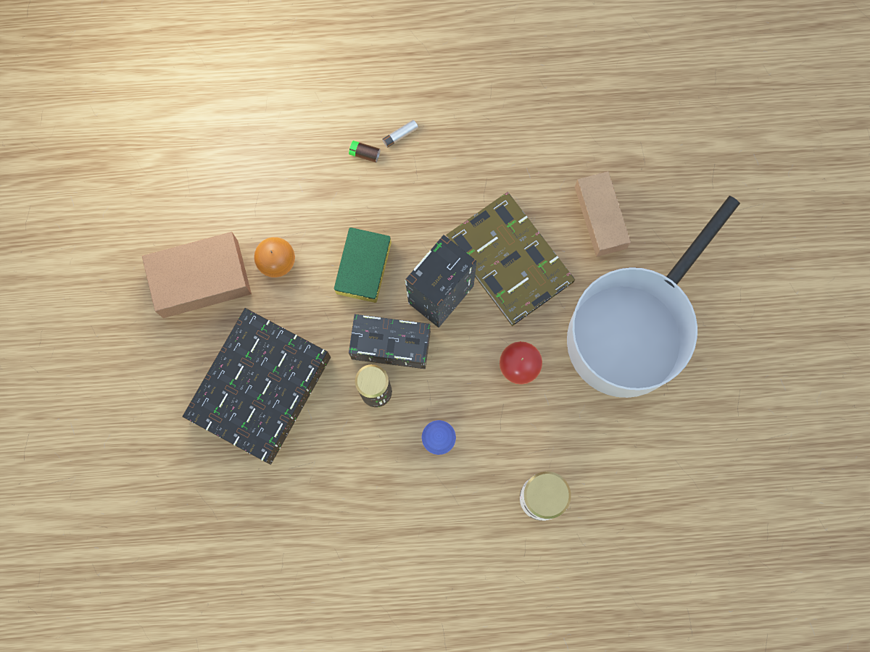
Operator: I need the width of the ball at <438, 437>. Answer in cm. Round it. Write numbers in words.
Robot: Five centimetres.
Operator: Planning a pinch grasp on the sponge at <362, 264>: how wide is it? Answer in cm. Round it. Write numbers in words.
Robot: Eight centimetres.
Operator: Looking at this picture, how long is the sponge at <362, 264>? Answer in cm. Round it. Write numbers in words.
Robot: Twelve centimetres.
